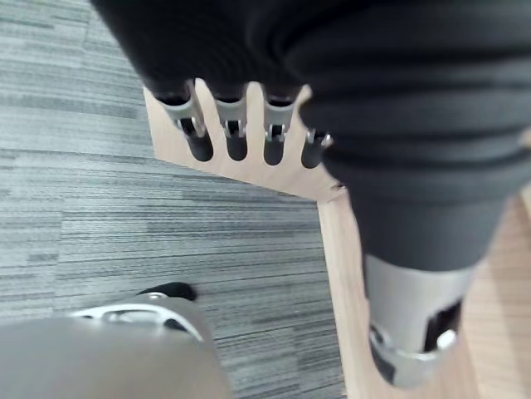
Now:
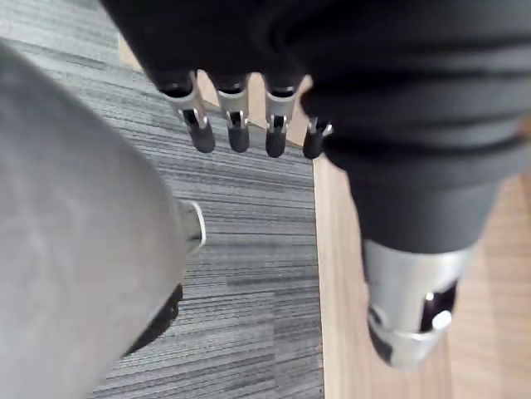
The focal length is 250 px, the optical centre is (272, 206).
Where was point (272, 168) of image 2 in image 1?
[281, 217]
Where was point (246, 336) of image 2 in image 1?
[273, 368]
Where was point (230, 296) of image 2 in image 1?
[255, 333]
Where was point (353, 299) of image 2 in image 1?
[367, 329]
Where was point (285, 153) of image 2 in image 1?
[292, 202]
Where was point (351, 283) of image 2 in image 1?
[363, 314]
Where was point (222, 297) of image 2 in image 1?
[249, 334]
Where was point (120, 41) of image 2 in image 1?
[156, 149]
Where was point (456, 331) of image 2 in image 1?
[479, 354]
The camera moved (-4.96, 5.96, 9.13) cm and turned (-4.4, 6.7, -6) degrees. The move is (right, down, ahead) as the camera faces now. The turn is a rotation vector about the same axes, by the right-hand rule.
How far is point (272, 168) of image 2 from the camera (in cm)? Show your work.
In image 1: (281, 217)
Lens distortion: small
Without the rotation = (281, 217) rotated by (4.4, -6.7, 6) degrees = (252, 197)
Parallax in y = 197 - 168 = 29 px
Pixels from centre = 197 - 206 = -9 px
Depth = (focal length · move down - pixels from centre · move ahead) / parallax = (250 · 5.96 - (-9) · 9.13) / 29 = (1490 - (-82.17)) / 29 = 1572.17 / 29 = 54.2 cm
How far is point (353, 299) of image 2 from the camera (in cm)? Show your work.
In image 1: (367, 329)
Lens distortion: small
Without the rotation = (367, 329) rotated by (4.4, -6.7, 6) degrees = (321, 310)
Parallax in x = 321 - 353 = -32 px
Pixels from centre = 321 - 272 = 49 px
Depth = (focal length · move right - pixels from centre · move ahead) / parallax = (250 · (-4.96) - 49 · 9.13) / (-32) = (-1240 - 447.37) / (-32) = -1687.37 / (-32) = 52.7 cm
